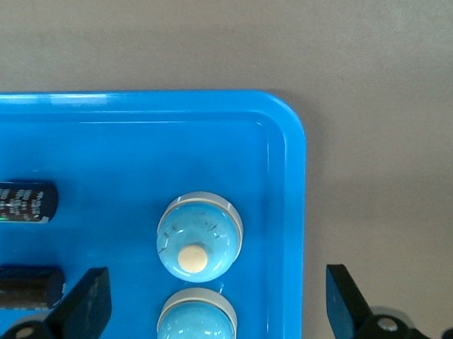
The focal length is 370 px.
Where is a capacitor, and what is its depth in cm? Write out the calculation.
Position in the image: (17, 202)
Edges: (16, 221), (17, 181)
Span in pixels = sqrt((17 - 16)**2 + (221 - 181)**2) = 40 px
Real span ~ 3.0 cm
Distance from the camera = focal length * real span / span in pixels = 370 * 3.0 / 40 = 27.8 cm
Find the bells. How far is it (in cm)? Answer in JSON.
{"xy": [196, 328], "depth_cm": 26.9}
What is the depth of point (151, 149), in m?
0.273
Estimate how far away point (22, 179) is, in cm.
28.3
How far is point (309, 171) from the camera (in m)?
0.275
